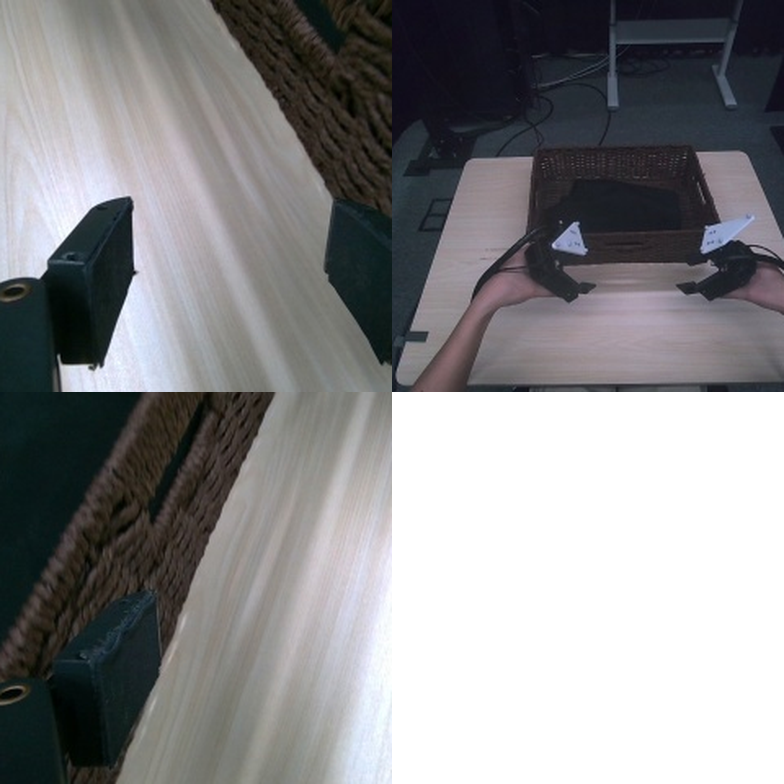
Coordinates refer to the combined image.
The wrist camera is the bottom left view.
If you stretched a string from the point at (164, 422) straight to the point at (77, 655), how long would it be? [cm] Roughly is fine. Use a full sentence.
Answer:
The 3D distance between the point at (164, 422) and the point at (77, 655) comes to 12cm.
How far is the point at (353, 763) beyond the point at (164, 422) as seen from the camera? [cm] Roughly is fine. Use a full sentence.
Answer:
In this image, the point at (353, 763) is behind the point at (164, 422) by roughly 3cm.
Quick one: the point at (77, 655) or the point at (247, 487), which is farther out from the camera? Use a full sentence.
Answer:
Comparing the point at (77, 655) and the point at (247, 487), the more distant object is the point at (247, 487).
how far between the point at (309, 624) and the point at (232, 693)
[cm] Roughly is fine. Use a full sentence.
Answer:
The Euclidean distance from the point at (309, 624) to the point at (232, 693) measures 6cm.
Report the depth value at the point at (353, 507). [cm] Roughly is fine. Use a full sentence.
Answer:
Seen from the camera, the point at (353, 507) lies at a depth of 23cm.
Depth to the point at (309, 624), please. [cm] Roughly is fine. Use a full sentence.
Answer:
Relative to the camera, the point at (309, 624) sits at a depth of 21cm.
